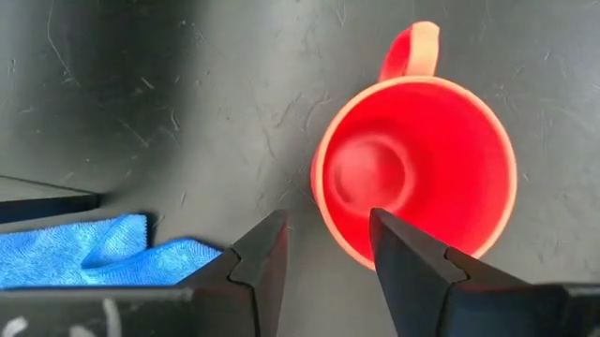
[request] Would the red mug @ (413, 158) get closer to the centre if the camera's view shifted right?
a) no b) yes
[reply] b
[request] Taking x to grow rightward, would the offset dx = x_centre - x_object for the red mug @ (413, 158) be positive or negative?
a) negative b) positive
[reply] a
